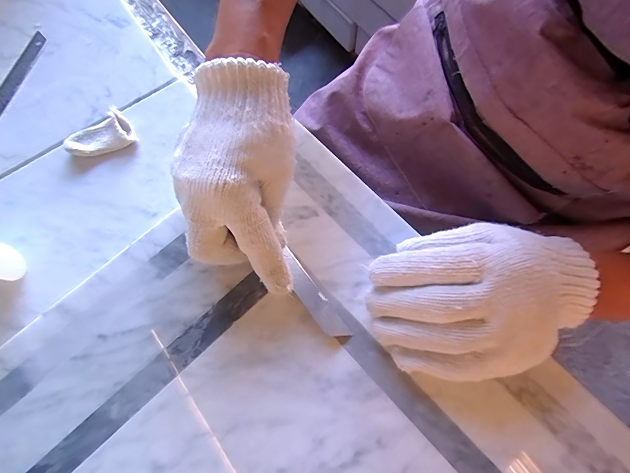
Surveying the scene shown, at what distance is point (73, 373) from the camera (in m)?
0.226

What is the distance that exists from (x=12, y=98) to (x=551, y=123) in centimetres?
47.8

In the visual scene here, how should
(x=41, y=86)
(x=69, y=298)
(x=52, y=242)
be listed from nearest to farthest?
(x=69, y=298)
(x=52, y=242)
(x=41, y=86)

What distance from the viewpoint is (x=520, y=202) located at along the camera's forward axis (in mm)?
303

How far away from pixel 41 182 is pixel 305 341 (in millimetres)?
263

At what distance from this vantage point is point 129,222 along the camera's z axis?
0.273 m

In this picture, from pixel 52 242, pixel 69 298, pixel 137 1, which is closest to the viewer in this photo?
pixel 69 298

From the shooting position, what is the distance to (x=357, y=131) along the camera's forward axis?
386 mm

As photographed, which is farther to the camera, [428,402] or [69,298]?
[69,298]

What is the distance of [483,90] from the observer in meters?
0.291

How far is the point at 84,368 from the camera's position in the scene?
0.227 meters

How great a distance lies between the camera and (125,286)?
0.244 metres

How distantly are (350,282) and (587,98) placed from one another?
0.215m

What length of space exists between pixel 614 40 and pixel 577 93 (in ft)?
0.188

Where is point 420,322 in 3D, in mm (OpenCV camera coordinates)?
(63, 52, 199)

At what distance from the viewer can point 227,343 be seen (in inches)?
9.06

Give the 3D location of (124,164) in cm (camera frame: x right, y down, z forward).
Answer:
(-16.8, -6.4, 29.1)

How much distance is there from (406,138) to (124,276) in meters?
0.293

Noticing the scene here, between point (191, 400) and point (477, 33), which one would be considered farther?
point (477, 33)

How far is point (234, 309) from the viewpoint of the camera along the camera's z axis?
23.8 cm

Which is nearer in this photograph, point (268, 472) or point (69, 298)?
point (268, 472)

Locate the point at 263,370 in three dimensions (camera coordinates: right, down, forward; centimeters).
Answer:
(-3.5, 9.1, 22.4)

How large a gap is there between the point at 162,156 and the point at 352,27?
1.037 meters
